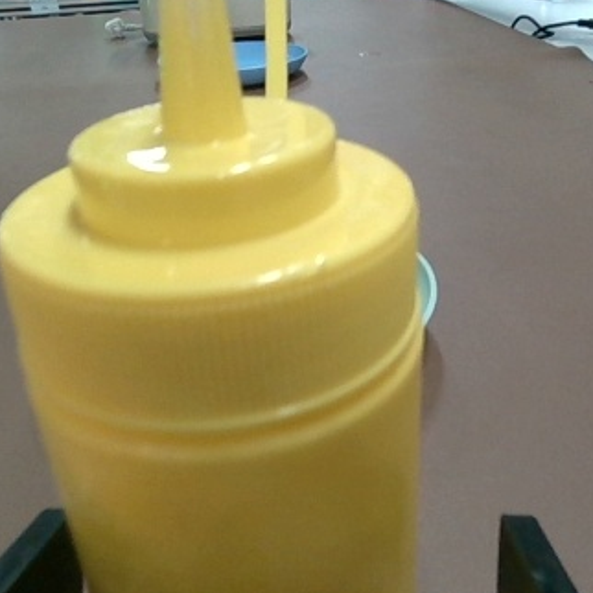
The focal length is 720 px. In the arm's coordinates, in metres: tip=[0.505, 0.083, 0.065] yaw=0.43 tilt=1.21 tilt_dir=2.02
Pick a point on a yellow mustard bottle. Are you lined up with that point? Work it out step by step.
Yellow mustard bottle: pixel (210, 277)
Where the gripper would land if lowered straight down: (296, 529)
Offset right in the picture ≈ 0.000 m
Offset up in the picture ≈ -0.044 m (as if seen from straight overhead; perspective puts the point's pixel above the landing spot)
Picture right, in the arm's axes = (cos(yaw), sin(yaw)) = (cos(0.43), sin(0.43)) = (0.909, 0.417)
Picture up, in the arm's axes = (-sin(yaw), cos(yaw)) = (-0.417, 0.909)
Move = offset right · picture right + offset up · picture up = 0.000 · (0.909, 0.417) + (-0.044) · (-0.417, 0.909) = (0.018, -0.040) m
Target = tip + move = (0.505, 0.083) + (0.018, -0.040) = (0.523, 0.043) m
Length of the move = √(0.018² + (-0.040)²) = 0.044 m
Lined up (within 0.02 m)? 0.044 ≥ 0.02, so no
